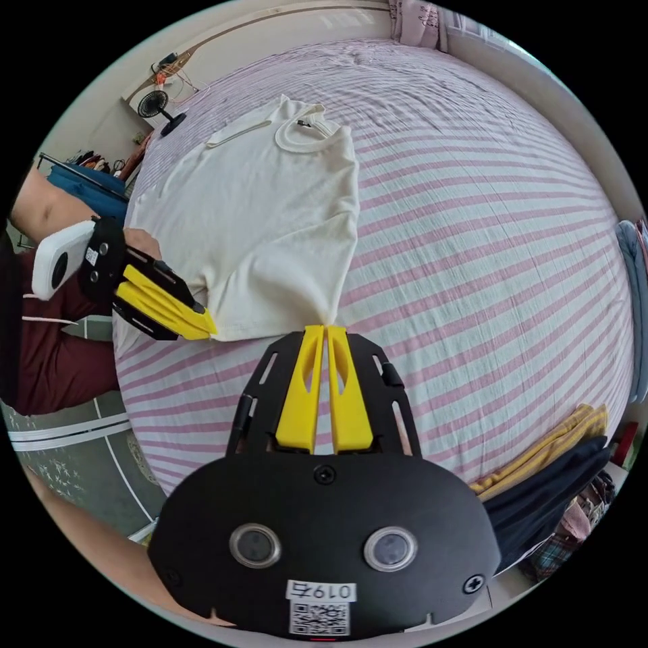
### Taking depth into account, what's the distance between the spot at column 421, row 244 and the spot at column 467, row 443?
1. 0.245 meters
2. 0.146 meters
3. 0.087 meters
1

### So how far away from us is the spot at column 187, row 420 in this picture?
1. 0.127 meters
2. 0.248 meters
2

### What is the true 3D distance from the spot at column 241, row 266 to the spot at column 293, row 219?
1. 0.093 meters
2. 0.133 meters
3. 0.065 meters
1

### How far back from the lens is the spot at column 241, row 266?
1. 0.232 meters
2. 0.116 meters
1

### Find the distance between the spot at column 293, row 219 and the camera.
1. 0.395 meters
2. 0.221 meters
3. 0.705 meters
2

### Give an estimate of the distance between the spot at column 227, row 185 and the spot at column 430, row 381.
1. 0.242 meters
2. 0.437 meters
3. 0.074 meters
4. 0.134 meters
2

